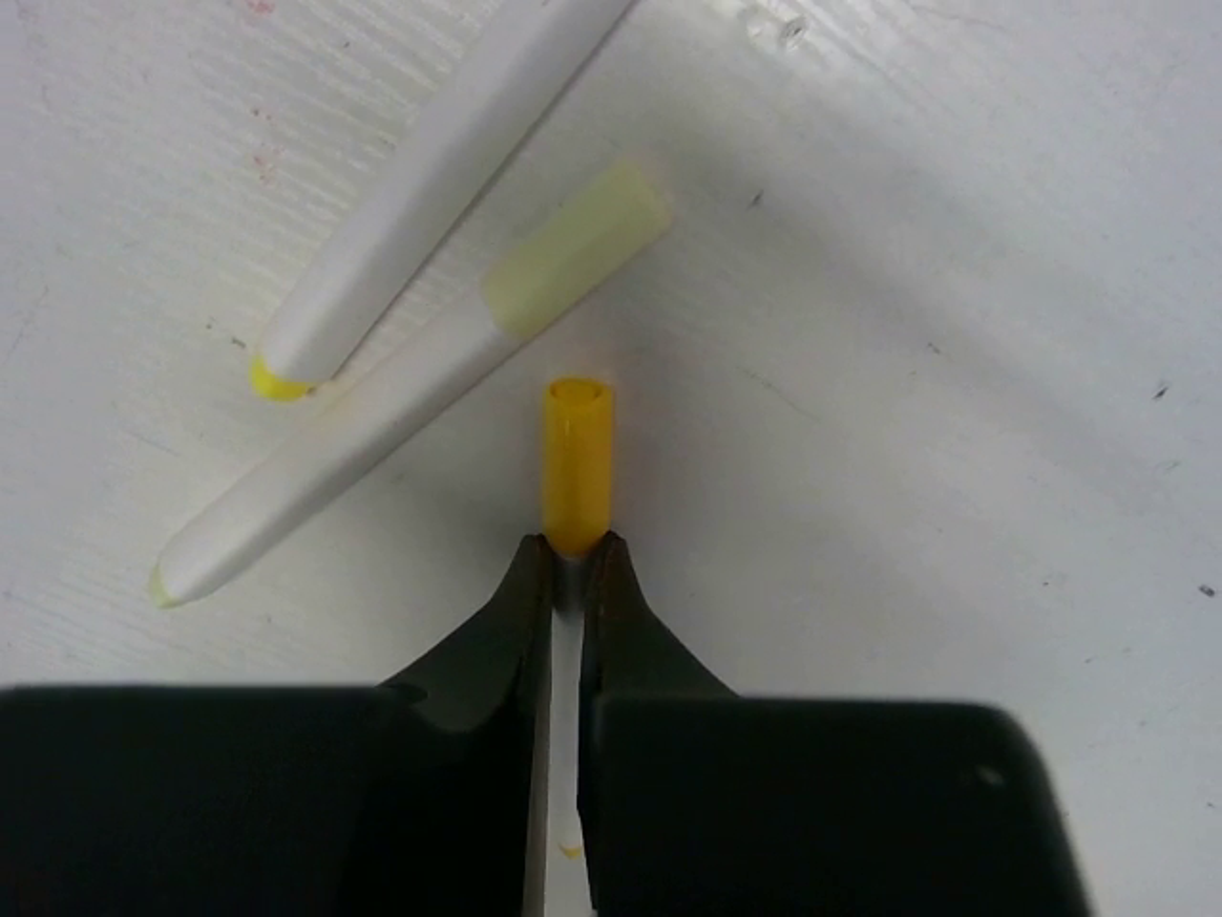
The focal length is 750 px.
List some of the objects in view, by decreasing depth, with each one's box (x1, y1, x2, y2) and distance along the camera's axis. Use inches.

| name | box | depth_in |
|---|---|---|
| white marker | [149, 162, 670, 608] | 4.4 |
| white marker | [252, 0, 632, 399] | 4.1 |

